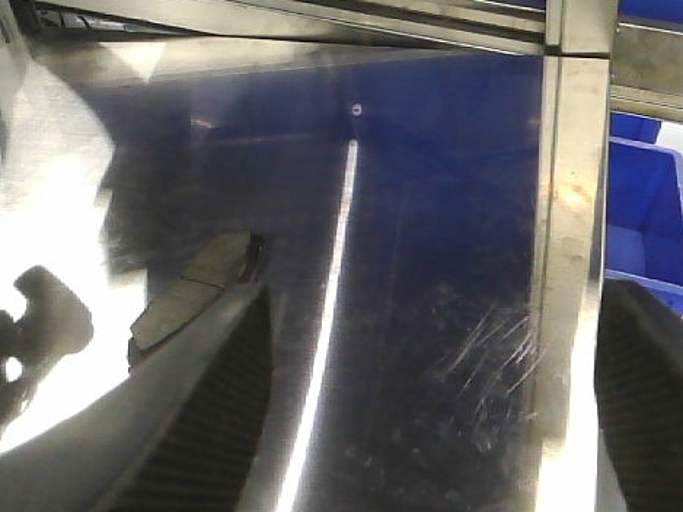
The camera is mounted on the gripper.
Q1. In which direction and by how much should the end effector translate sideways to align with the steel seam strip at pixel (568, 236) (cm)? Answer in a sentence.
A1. Centering the tool tip on the steel seam strip at pixel (568, 236) calls for a sideways translation of 9.2 centimeters right.

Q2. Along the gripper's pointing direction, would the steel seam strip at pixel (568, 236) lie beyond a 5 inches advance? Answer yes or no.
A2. Yes

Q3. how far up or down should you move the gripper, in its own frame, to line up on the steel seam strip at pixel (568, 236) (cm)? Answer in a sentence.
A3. The up/down move of the end effector in its own frame that lines it up with the steel seam strip at pixel (568, 236) is 14.7 centimeters down.

